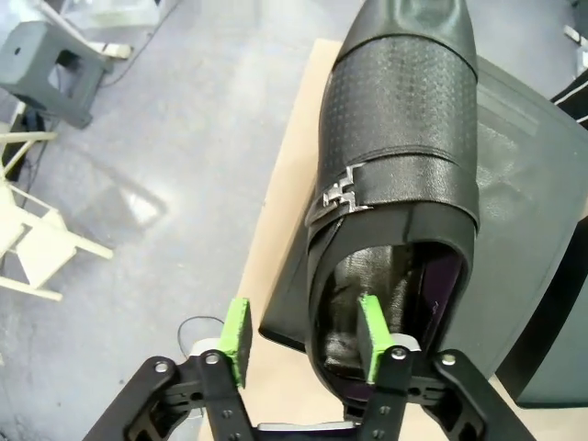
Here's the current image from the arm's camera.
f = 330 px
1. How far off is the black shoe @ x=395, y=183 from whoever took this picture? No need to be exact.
Approx. 0.13 m
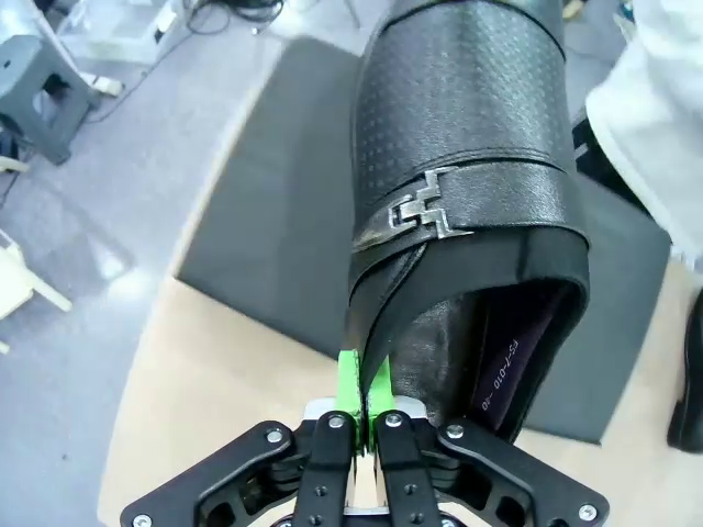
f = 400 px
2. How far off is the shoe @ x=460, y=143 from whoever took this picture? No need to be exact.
Approx. 0.10 m
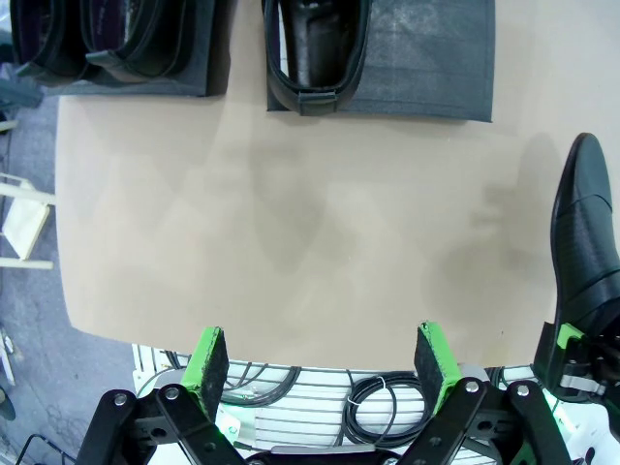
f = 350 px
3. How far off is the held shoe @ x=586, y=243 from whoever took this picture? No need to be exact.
Approx. 0.25 m
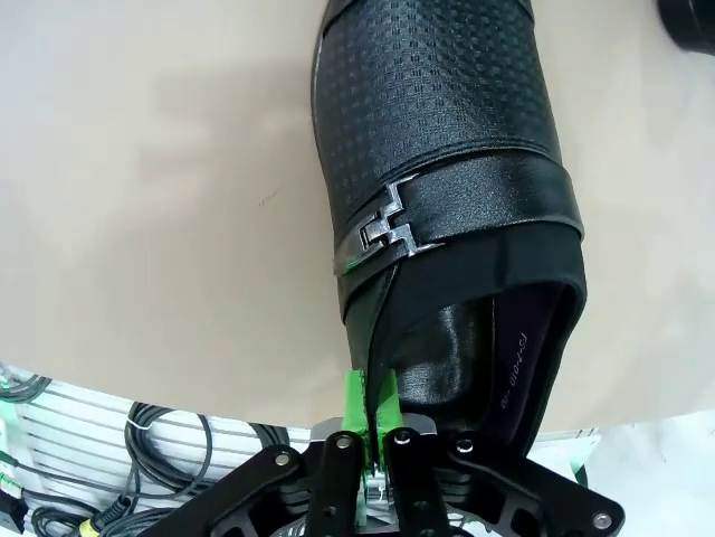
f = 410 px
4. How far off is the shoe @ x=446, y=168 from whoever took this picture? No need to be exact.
Approx. 0.11 m
